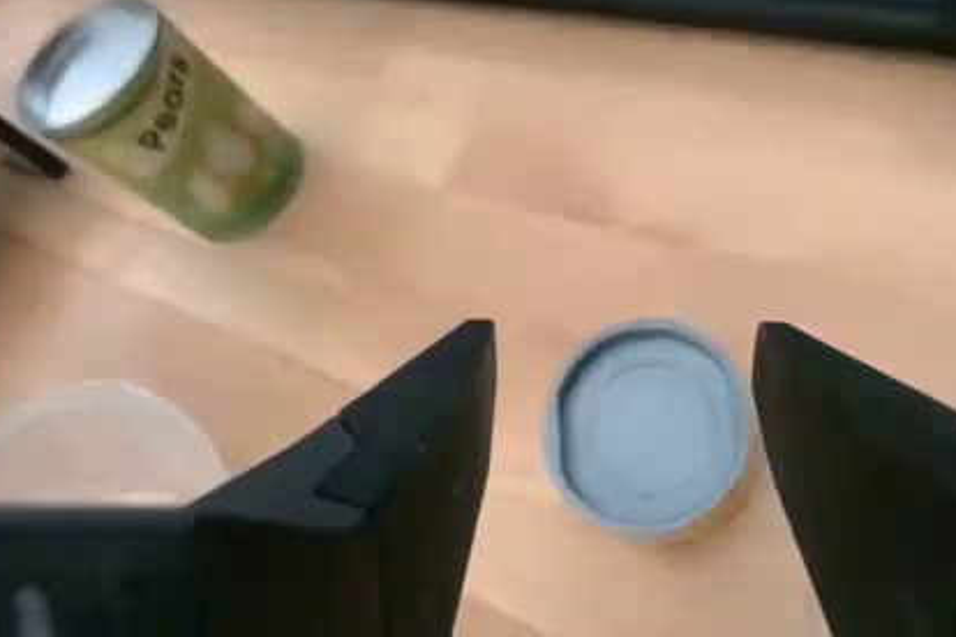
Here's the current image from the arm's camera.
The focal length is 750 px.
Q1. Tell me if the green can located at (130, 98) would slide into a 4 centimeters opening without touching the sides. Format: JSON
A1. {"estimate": false}

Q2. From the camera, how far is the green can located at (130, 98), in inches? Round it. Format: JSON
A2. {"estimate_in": 11}

